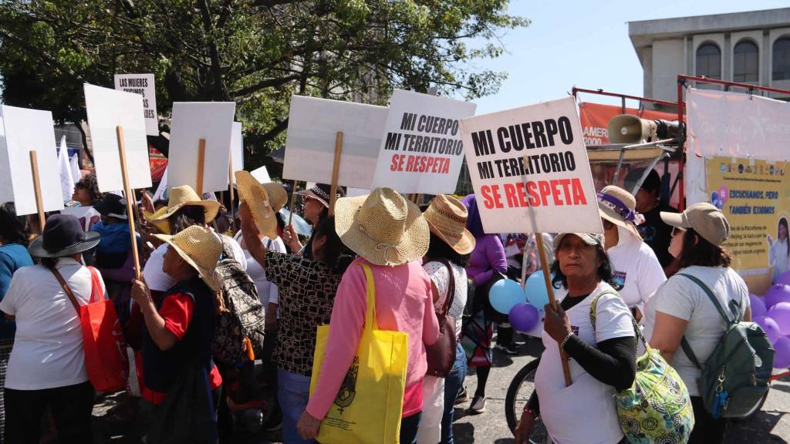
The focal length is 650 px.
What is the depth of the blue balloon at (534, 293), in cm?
546.1
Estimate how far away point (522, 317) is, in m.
5.426
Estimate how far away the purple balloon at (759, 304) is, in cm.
520.7
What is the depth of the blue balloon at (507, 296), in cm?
545.3
